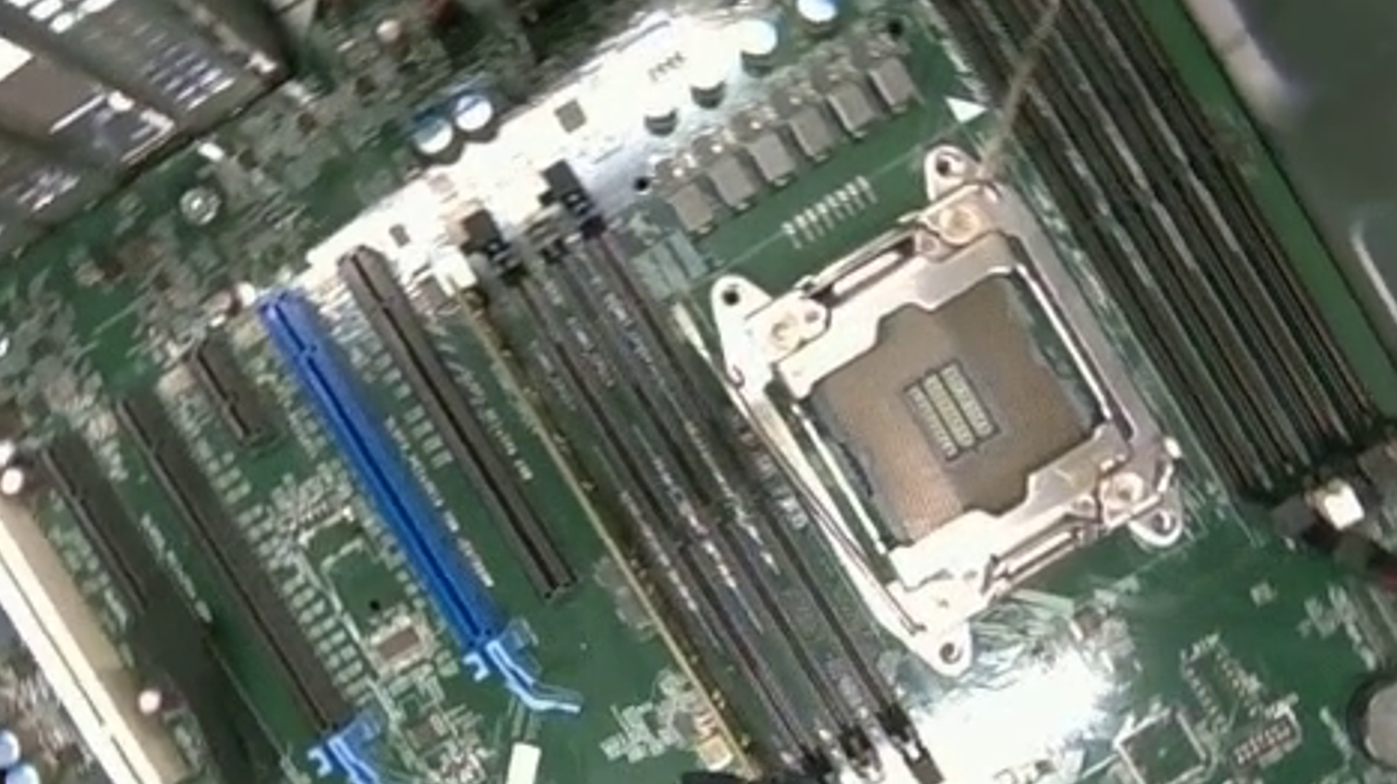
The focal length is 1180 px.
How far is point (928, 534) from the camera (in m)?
0.264
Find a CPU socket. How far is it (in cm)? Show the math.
Position in the image: (946, 399)
Opposite edges: (802, 499), (1094, 318)
Size in pixels = √((1094 − 802)² + (499 − 318)²) = 344 px
Real size ≈ 7.7 cm
Depth = focal length × real size ÷ size in pixels = 1180 × 7.7 ÷ 344 = 26.4 cm
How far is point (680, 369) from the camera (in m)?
0.262
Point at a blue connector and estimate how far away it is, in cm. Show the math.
Position in the image: (468, 608)
Opposite edges: (263, 302), (541, 710)
Size in pixels = √((541 − 263)² + (710 − 302)²) = 494 px
Real size ≈ 10.9 cm
Depth = focal length × real size ÷ size in pixels = 1180 × 10.9 ÷ 494 = 26.0 cm
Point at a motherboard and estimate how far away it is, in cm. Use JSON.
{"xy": [752, 321], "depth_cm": 26.3}
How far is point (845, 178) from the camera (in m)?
0.265
